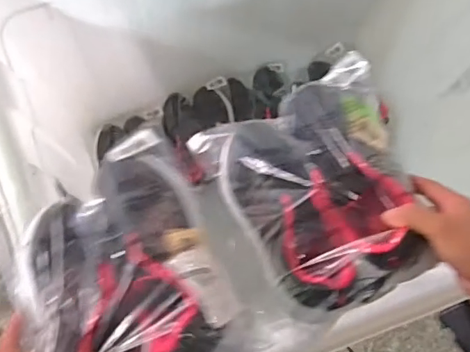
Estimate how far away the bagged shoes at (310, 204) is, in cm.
58.5
